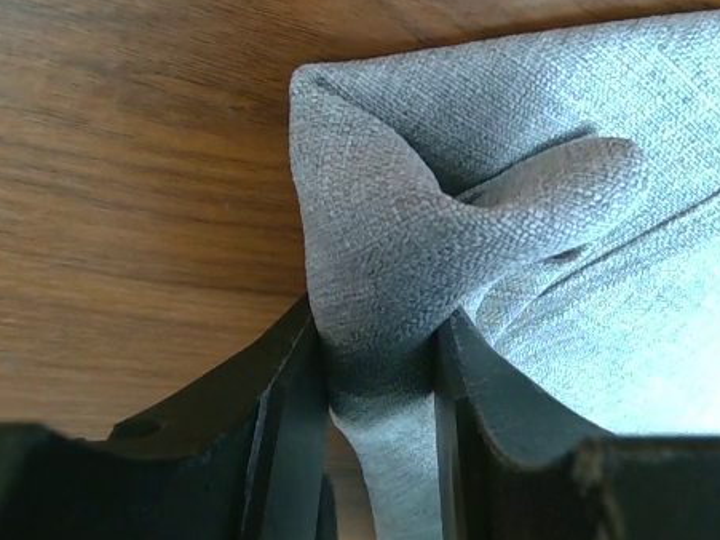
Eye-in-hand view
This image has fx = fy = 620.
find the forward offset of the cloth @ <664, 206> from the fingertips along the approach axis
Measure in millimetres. For the fingertips to be even with the cloth @ <664, 206>, the arm must advance 22 mm.
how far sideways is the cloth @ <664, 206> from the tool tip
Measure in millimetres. Compared with the fingertips, the cloth @ <664, 206> sits off to the side by 71 mm right.
